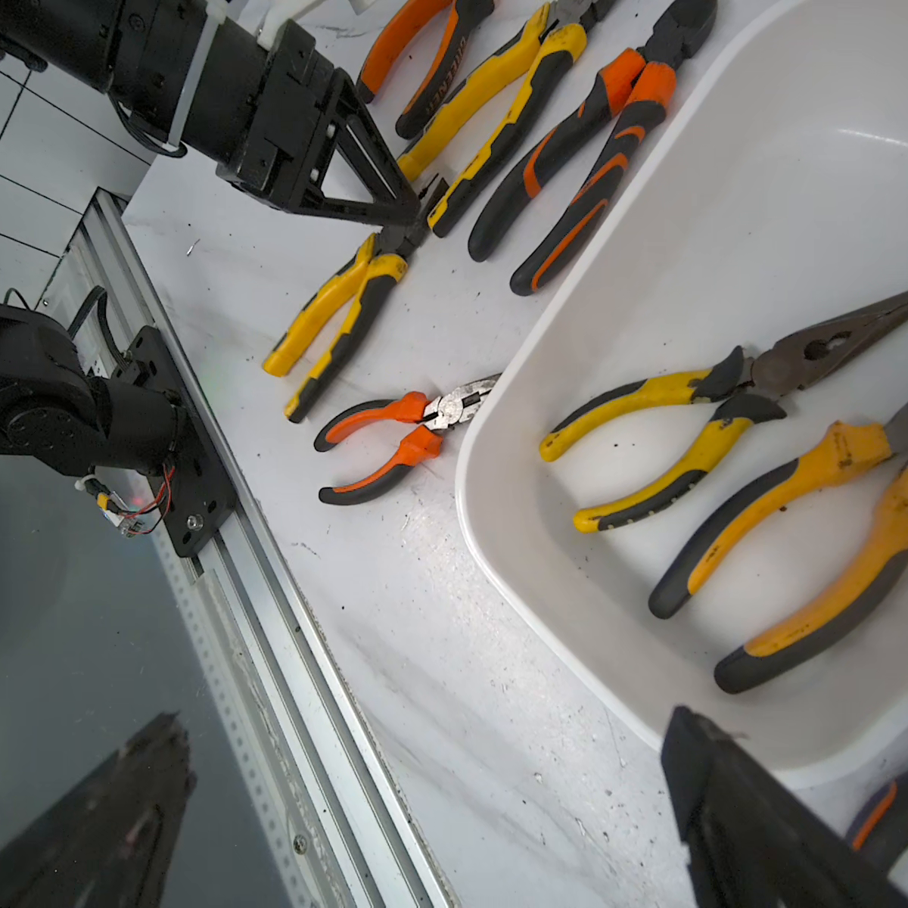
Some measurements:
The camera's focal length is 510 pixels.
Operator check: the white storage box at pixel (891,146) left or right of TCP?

right

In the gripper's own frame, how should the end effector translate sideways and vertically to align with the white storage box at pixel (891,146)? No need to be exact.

0.19 metres to the right, 0.10 metres up

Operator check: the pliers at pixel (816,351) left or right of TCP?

right

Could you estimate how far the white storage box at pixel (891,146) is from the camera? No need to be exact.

around 0.21 metres

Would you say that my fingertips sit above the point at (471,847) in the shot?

yes

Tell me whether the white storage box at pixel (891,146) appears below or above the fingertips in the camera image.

above

